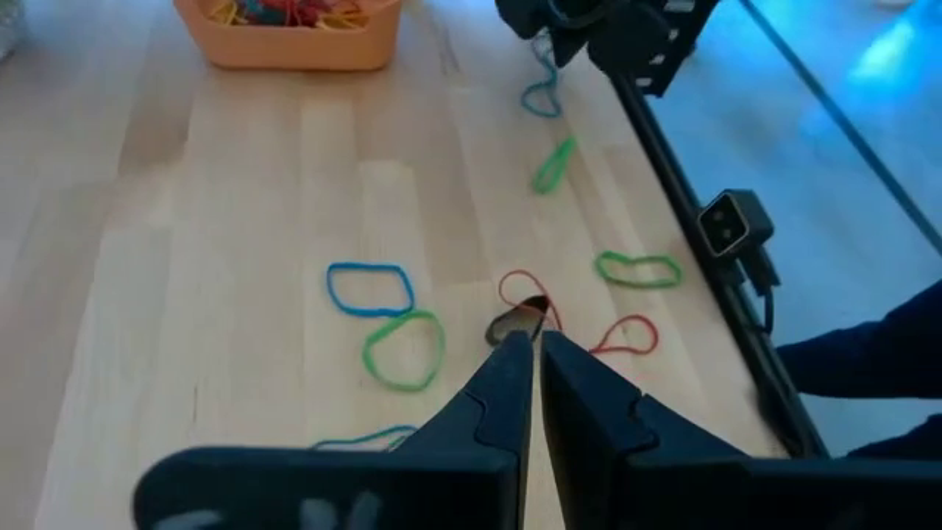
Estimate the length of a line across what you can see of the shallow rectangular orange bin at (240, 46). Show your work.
True span ≈ 17.7 cm
Edges: (192, 35), (395, 35)
Apparent span = 395 - 192 = 203 px
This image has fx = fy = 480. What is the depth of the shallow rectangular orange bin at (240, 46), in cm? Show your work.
Distance = focal length × true span / apparent span = 480 × 17.7 / 203 = 41.9 cm
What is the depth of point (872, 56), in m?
2.274
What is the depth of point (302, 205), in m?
0.384
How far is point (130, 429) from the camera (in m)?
0.285
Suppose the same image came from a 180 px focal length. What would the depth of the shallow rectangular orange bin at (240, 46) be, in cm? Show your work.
Distance = focal length × true span / apparent span = 180 × 17.7 / 203 = 15.7 cm
